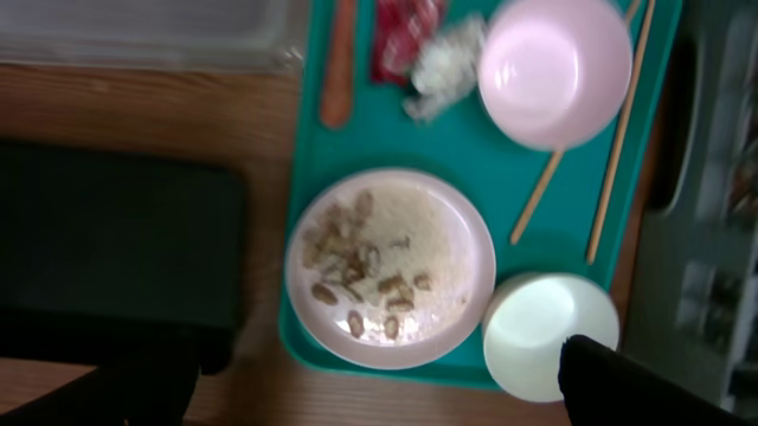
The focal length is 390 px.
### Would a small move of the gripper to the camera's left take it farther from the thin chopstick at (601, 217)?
yes

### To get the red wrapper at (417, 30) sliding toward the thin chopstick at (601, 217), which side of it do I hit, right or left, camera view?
left

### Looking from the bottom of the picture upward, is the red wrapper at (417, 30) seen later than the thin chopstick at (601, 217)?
yes

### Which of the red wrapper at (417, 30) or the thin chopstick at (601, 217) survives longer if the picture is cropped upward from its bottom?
the red wrapper

